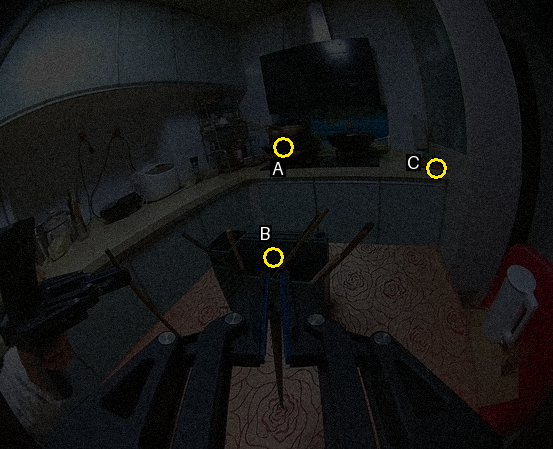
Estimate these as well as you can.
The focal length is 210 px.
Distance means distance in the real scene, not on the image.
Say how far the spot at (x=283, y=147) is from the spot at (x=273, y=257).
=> 106.6 centimetres.
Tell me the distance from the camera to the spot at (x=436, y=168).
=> 85.7 centimetres.
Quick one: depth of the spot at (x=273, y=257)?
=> 37.7 centimetres.
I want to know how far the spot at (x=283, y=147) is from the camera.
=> 128.6 centimetres.
